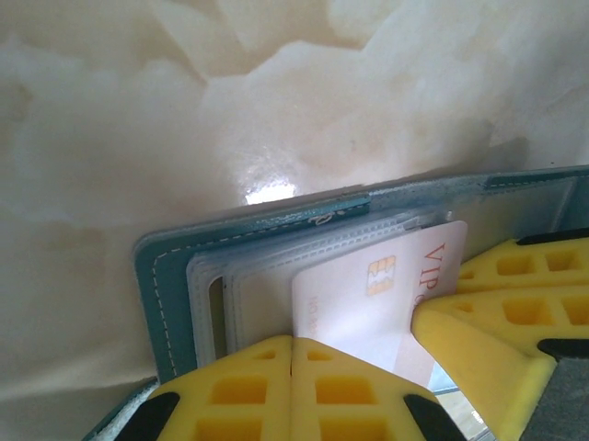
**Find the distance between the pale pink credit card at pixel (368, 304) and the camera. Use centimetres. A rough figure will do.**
10 cm

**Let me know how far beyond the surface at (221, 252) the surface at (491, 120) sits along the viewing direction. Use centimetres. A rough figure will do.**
3 cm

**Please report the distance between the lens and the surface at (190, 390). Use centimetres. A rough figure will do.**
7 cm

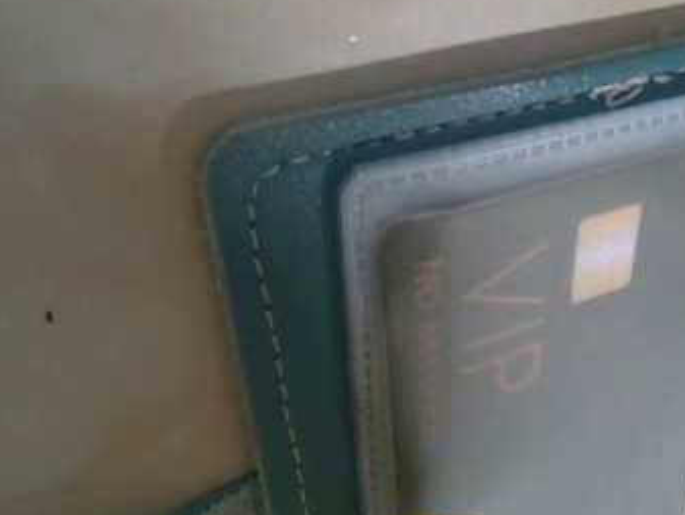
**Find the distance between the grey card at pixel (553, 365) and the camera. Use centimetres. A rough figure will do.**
9 cm

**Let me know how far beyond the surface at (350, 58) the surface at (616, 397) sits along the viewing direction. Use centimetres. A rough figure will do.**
3 cm

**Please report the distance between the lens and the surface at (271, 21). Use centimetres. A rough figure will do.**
7 cm

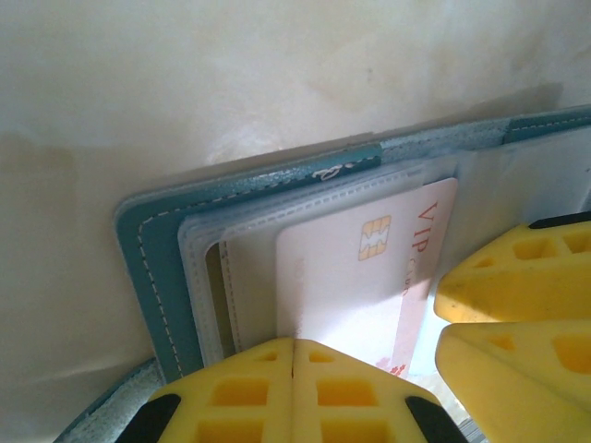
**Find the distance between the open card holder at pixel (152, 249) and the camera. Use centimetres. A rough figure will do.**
7 cm

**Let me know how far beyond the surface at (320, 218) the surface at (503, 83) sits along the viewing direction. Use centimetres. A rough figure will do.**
2 cm

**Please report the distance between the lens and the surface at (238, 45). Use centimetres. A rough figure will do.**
6 cm

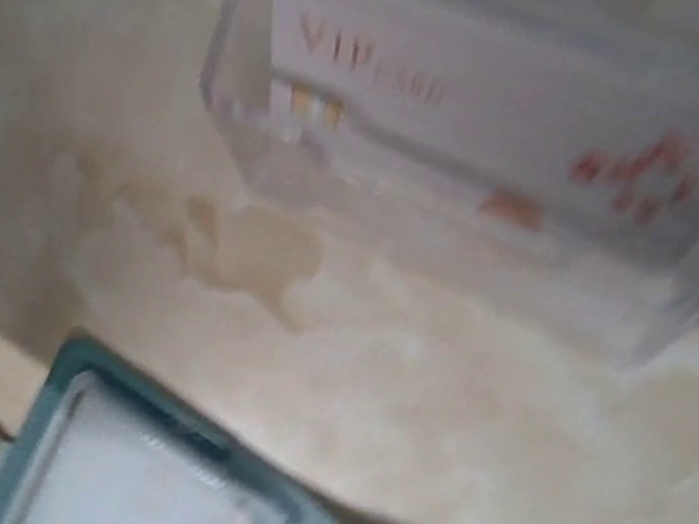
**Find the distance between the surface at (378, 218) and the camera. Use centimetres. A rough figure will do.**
19 cm

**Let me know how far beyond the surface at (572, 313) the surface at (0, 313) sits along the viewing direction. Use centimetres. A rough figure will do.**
4 cm

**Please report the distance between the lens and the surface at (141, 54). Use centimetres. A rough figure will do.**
20 cm

